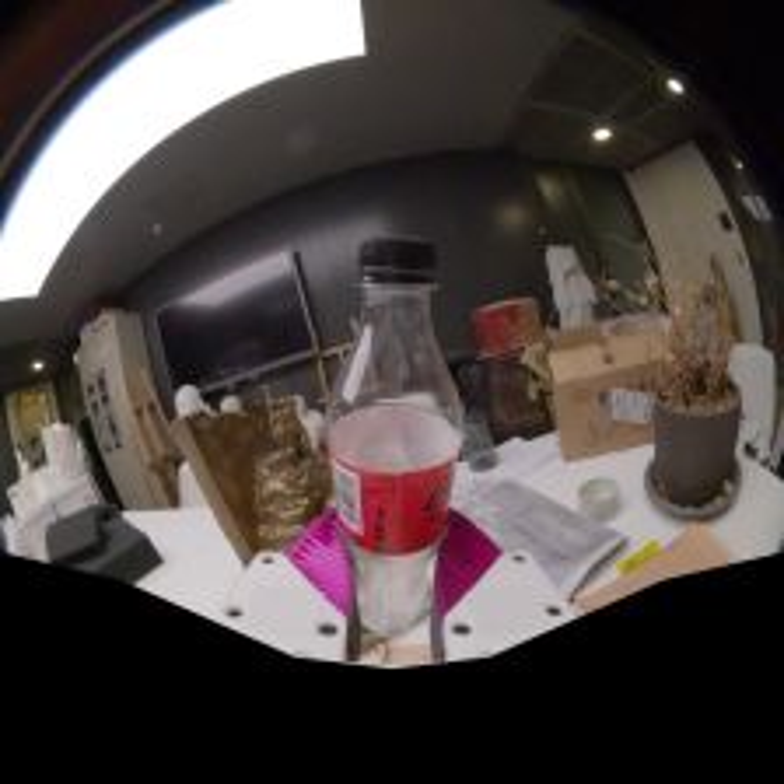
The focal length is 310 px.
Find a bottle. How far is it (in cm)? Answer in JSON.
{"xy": [393, 411], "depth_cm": 8.7}
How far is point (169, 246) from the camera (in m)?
2.053
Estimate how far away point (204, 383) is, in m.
2.266
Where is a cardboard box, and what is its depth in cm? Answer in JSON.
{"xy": [586, 376], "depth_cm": 60.4}
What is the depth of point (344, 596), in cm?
7.4
